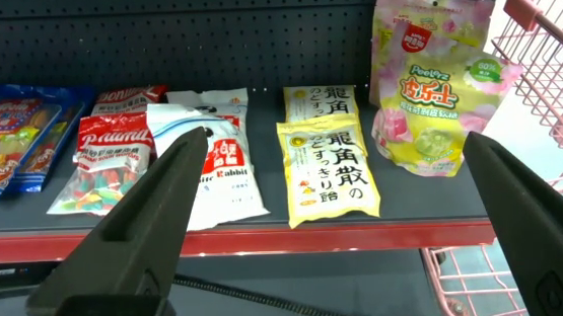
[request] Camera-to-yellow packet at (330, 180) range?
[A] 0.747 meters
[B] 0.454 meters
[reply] B
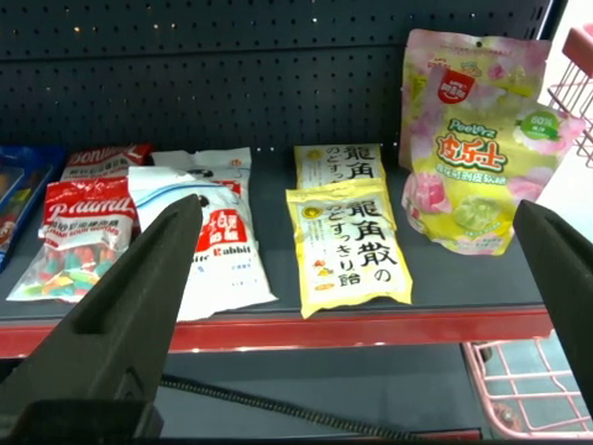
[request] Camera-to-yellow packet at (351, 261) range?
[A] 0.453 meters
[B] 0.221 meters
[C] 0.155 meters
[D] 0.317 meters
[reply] A
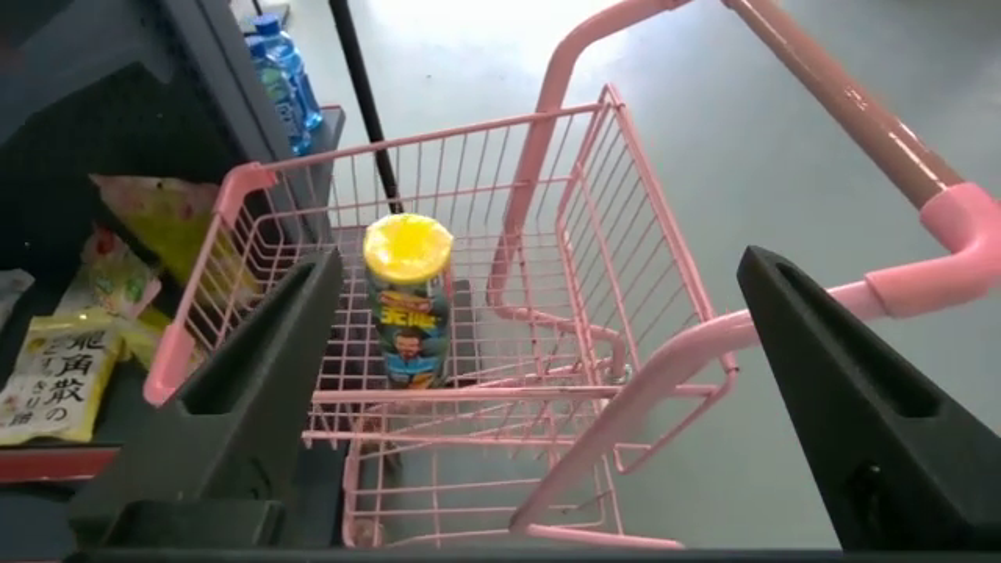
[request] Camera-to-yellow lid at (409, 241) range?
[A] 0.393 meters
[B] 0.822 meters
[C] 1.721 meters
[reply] A
